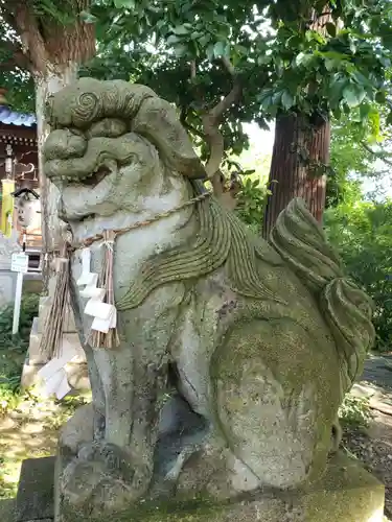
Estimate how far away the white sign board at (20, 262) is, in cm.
550.0
